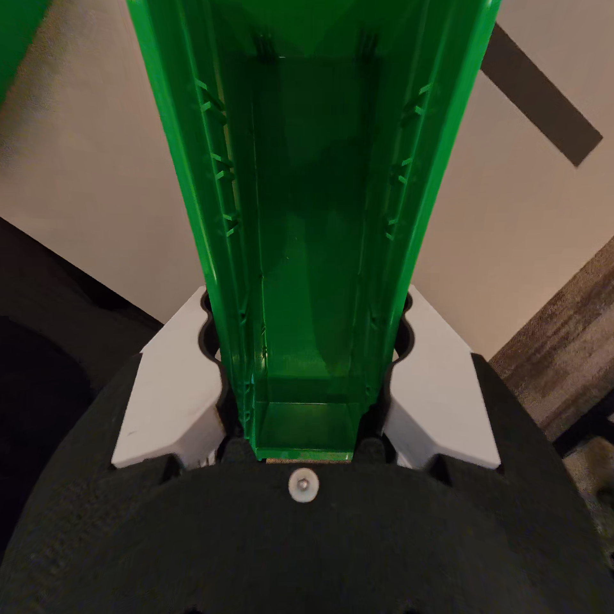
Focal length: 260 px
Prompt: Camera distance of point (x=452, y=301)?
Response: Point (x=452, y=301) lies at roughly 0.417 meters from the camera.

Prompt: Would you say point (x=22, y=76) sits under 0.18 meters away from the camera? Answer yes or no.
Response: No

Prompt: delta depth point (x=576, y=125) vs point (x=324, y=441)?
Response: The offset in depth of point (x=576, y=125) relative to point (x=324, y=441) is 0.152 meters.

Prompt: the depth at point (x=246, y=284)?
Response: The camera sees point (x=246, y=284) at a depth of 0.152 meters.

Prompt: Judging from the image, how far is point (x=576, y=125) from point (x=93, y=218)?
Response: A string stretched from point (x=576, y=125) to point (x=93, y=218) would measure 0.712 meters.

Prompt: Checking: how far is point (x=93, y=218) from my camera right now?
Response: Point (x=93, y=218) lies at roughly 0.394 meters from the camera.

